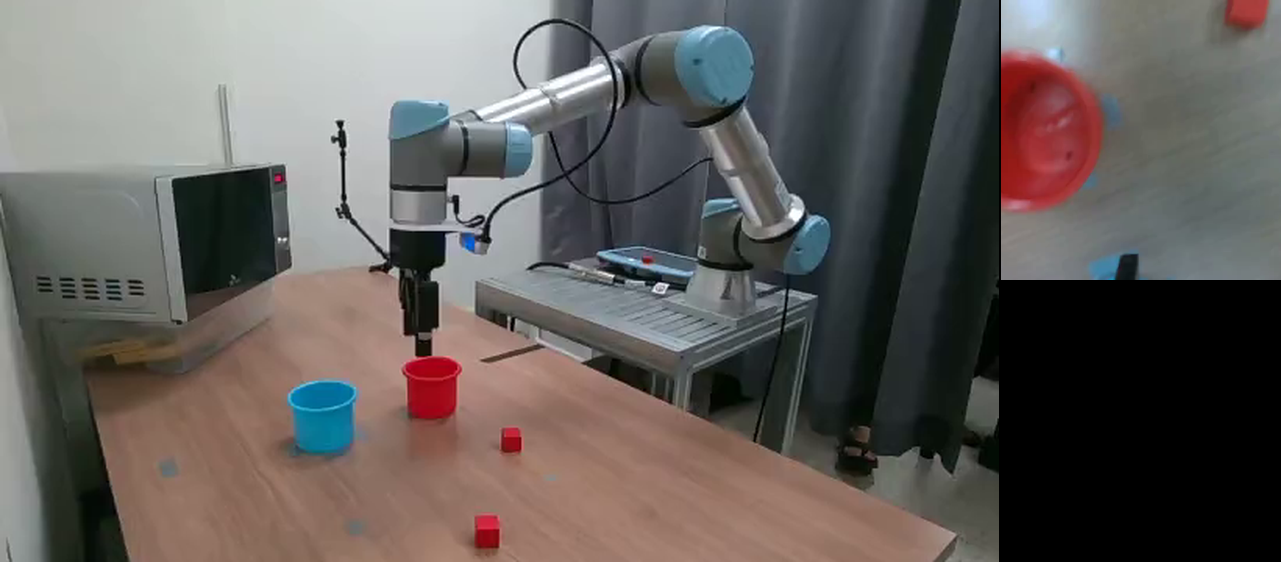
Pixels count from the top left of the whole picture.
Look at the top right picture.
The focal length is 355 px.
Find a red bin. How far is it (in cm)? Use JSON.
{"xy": [1035, 146], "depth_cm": 29.1}
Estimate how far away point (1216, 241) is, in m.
0.319
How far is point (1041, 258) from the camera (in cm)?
31.4
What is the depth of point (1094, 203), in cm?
30.7
